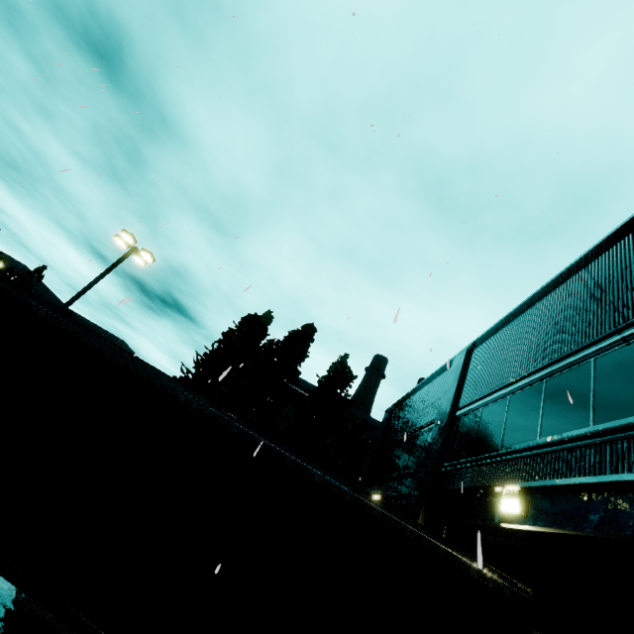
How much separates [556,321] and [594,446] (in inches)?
132

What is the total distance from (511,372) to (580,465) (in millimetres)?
3363

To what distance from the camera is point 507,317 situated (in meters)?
9.18

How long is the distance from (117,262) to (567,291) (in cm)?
1898

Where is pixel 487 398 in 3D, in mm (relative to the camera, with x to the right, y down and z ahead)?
(4498, 2151, 8344)

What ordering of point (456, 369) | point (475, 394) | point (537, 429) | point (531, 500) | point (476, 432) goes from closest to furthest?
point (531, 500) < point (537, 429) < point (476, 432) < point (475, 394) < point (456, 369)

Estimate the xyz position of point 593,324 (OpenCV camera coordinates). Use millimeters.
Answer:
(5196, 139, 5949)

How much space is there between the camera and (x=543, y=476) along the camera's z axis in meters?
5.29

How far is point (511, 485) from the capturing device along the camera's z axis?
550 cm

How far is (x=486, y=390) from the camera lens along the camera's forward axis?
8.62 metres

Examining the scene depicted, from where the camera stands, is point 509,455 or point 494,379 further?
point 494,379

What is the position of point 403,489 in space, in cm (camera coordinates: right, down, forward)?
(294, 585, 1073)

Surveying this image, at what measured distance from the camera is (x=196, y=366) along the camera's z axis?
24594 mm

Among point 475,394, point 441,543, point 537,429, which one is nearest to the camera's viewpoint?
point 441,543

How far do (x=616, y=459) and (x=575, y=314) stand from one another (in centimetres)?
338

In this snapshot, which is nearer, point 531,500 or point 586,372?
point 531,500

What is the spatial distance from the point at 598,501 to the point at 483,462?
9.94 ft

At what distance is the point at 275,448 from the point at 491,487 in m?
4.40

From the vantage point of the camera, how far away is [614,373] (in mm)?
5121

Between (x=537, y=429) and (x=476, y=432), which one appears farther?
(x=476, y=432)

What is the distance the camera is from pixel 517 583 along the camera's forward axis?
13.2 feet

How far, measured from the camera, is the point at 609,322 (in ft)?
18.4

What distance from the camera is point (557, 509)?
4.73 m
